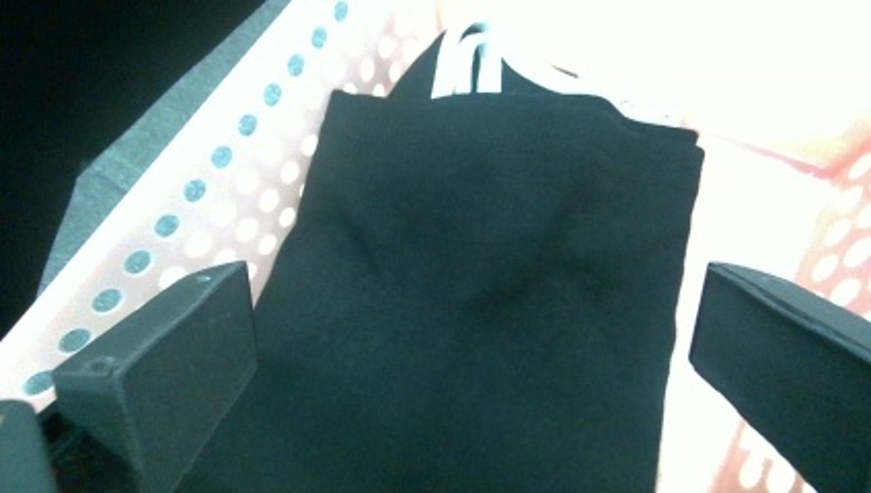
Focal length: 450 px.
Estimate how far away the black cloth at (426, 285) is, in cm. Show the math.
Real size: about 16.3 cm
Endpoints: (276, 263), (672, 321)
Size in pixels = sqrt((672 - 276)^2 + (321 - 263)^2) = 400 px
Depth = focal length * real size / size in pixels = 450 * 16.3 / 400 = 18.3 cm
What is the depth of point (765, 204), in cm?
18.2
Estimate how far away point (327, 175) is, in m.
0.19
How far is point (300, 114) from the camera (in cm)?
17.9
